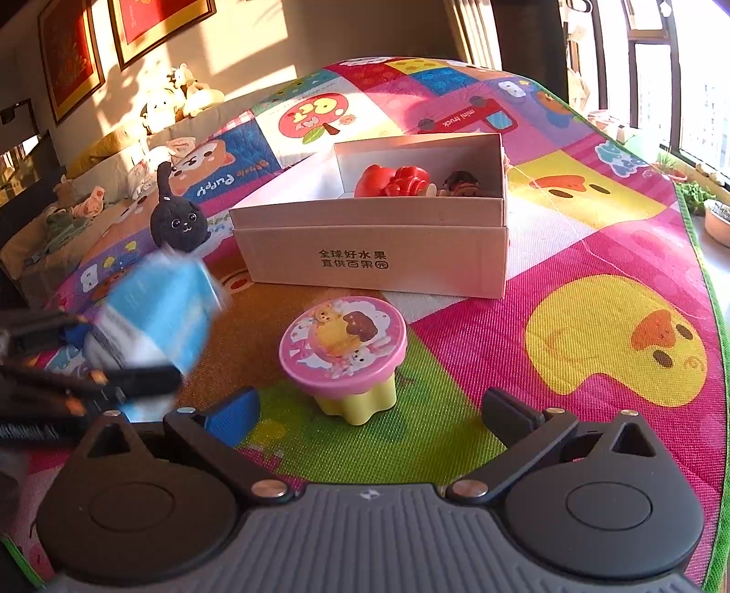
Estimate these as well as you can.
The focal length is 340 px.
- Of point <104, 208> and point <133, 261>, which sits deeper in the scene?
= point <104, 208>
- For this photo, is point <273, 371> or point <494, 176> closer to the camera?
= point <273, 371>
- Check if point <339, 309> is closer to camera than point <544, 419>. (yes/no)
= No.
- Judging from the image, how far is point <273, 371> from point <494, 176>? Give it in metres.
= 0.289
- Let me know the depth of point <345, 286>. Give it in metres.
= 0.248
